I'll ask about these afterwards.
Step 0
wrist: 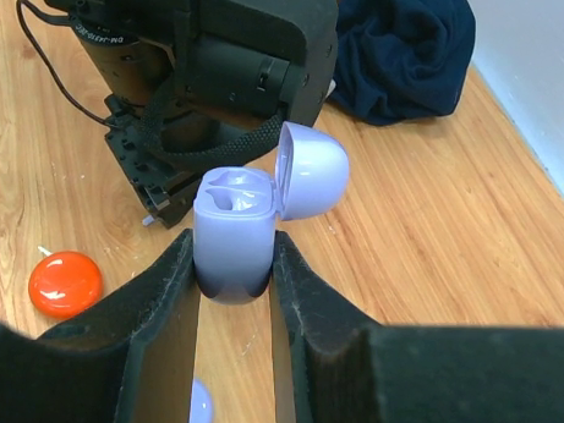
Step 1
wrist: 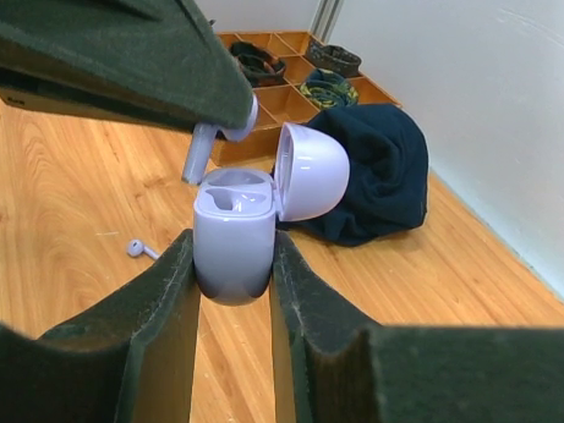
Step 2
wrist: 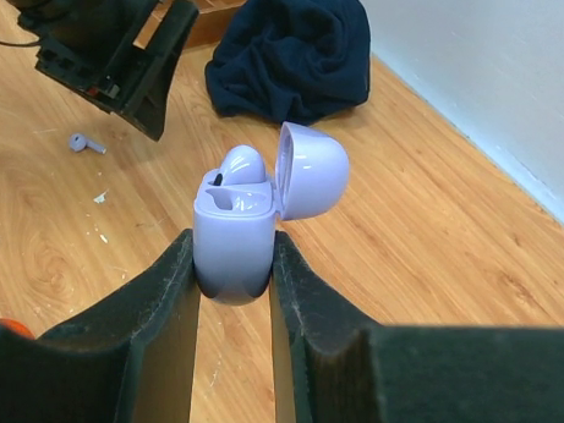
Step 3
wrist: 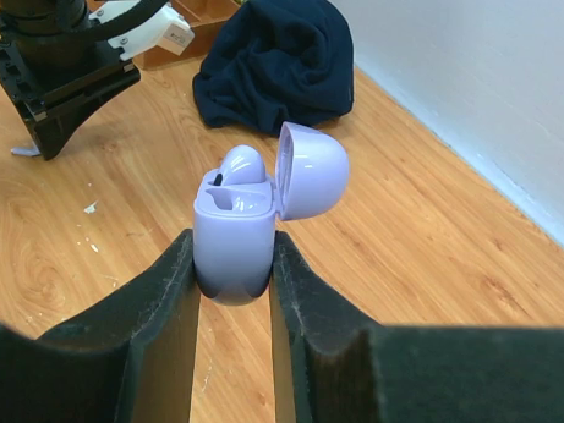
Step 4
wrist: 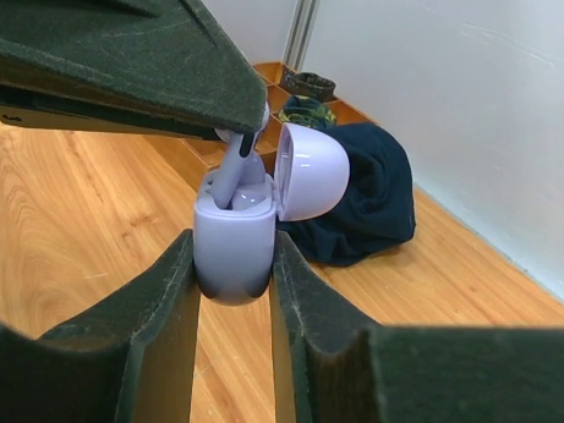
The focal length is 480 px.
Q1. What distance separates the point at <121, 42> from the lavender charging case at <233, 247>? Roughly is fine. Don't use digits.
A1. Five centimetres.

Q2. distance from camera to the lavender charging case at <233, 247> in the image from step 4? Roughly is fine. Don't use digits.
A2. Eleven centimetres.

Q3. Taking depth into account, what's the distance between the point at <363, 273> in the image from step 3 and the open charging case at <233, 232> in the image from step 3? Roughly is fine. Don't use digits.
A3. Thirty-seven centimetres.

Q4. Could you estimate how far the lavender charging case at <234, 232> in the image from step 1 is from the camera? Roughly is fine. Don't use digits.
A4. Eleven centimetres.

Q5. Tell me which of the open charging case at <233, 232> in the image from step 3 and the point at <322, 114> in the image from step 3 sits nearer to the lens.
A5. The open charging case at <233, 232> in the image from step 3.

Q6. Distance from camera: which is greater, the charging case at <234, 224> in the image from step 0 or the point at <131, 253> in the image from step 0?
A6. The point at <131, 253> in the image from step 0.

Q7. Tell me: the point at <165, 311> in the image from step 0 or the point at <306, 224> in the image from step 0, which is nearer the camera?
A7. The point at <165, 311> in the image from step 0.

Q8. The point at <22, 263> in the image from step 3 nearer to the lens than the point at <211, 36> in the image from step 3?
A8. Yes.

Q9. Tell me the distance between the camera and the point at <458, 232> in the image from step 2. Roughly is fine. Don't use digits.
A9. Fifty-three centimetres.

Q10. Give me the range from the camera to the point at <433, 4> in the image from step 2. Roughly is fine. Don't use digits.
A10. Sixty-six centimetres.

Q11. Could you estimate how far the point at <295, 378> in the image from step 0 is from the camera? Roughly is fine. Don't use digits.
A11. Seven centimetres.

